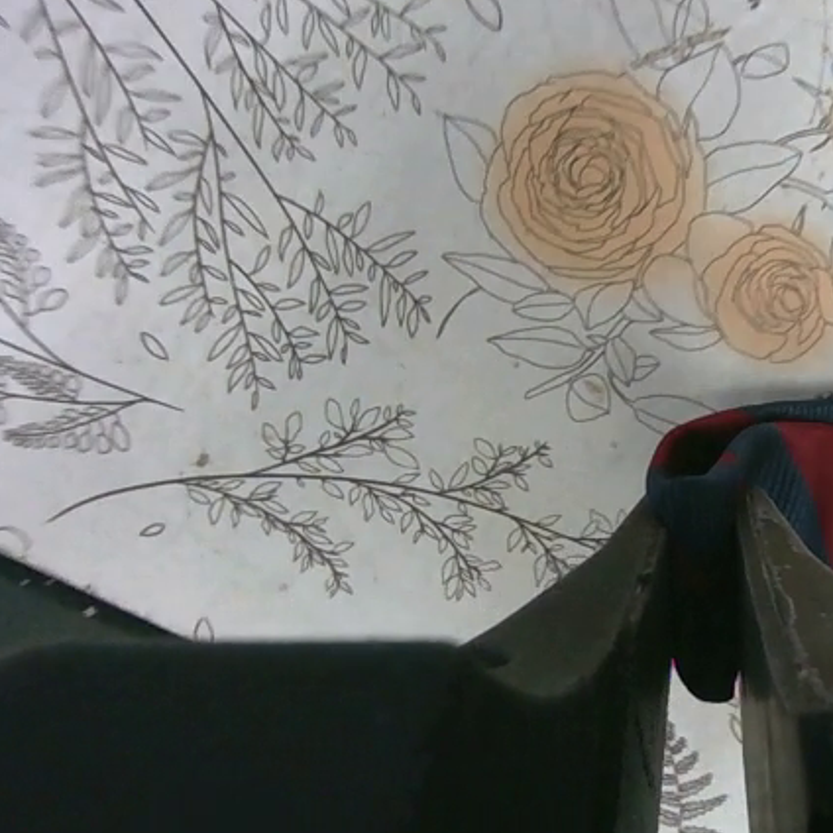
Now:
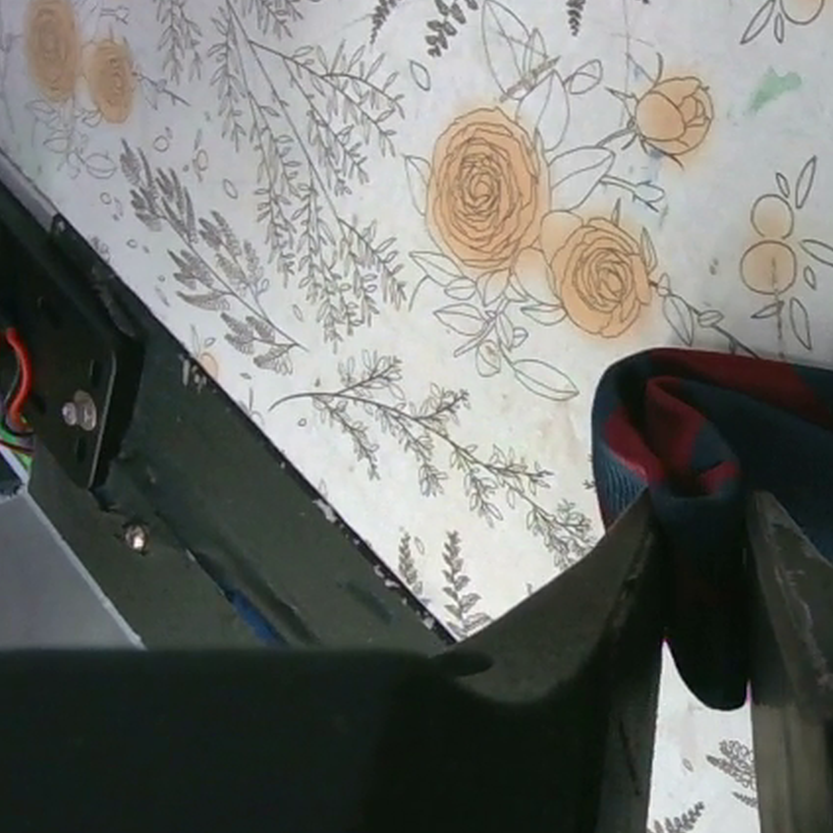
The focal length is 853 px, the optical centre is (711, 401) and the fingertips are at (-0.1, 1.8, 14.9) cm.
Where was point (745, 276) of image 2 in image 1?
out of view
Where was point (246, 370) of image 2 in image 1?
out of view
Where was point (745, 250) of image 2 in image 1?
out of view
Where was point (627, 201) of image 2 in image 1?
[815, 209]
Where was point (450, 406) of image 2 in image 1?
[514, 467]
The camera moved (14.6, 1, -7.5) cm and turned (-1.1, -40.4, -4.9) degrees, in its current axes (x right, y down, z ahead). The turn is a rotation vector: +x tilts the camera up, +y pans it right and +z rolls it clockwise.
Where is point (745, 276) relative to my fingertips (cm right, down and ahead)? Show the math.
In image 1: out of view, so can't triangulate
Depth by eye ≈ 17.7 cm
Right of the camera = (x − centre x) × depth ÷ focal length = (745 − 711) × 17.7 ÷ 853 = 0.7 cm
Down from the camera = (y − centre y) × depth ÷ focal length = (276 − 401) × 17.7 ÷ 853 = -2.6 cm
From the fingertips = (right, down, depth) − fingertips = (0.7, -2.6, 17.7) − (-0.1, 1.8, 14.9) = (0.8, -4.4, 2.8) cm
Would closing now pinch that exact spot? no
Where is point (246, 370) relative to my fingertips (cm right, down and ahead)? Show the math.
In image 1: out of view, so can't triangulate
Depth by eye ≈ 27.0 cm
Right of the camera ≈ -14.9 cm
Down from the camera ≈ -1.0 cm
From the fingertips = (right, down, depth) − fingertips = (-14.9, -1.0, 27.0) − (-0.1, 1.8, 14.9) = (-14.8, -2.8, 12.1) cm
Would closing now pinch that exact spot? no
